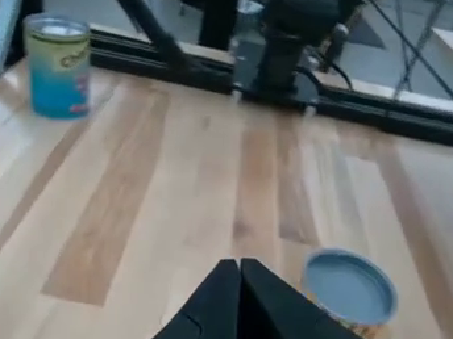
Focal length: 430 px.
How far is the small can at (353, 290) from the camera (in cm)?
26.9
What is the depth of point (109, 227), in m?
0.370
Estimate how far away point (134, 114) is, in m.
0.531
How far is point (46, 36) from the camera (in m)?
0.433
